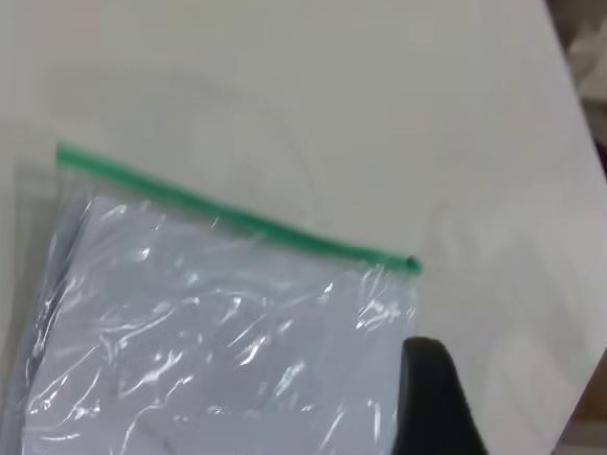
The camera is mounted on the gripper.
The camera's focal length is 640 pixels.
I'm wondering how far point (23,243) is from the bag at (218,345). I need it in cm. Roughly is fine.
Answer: around 13 cm
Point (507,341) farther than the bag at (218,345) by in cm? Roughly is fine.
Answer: around 23 cm
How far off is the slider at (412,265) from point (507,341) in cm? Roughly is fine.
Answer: around 16 cm
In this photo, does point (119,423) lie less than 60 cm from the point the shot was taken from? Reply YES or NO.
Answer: YES
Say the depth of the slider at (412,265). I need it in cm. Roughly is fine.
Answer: around 55 cm
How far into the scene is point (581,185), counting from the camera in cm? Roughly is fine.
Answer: around 80 cm
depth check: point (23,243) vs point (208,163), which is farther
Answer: point (208,163)
